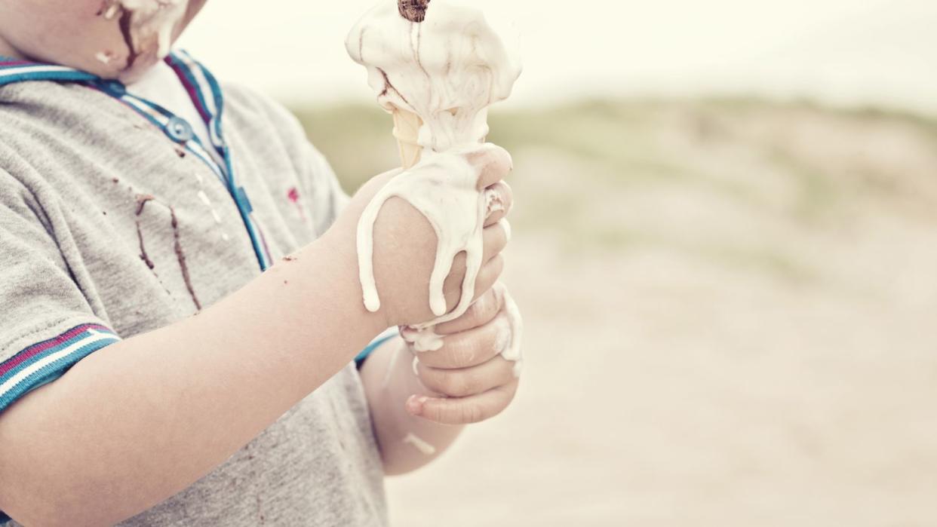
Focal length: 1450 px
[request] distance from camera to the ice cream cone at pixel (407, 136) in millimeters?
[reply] 693 millimeters.
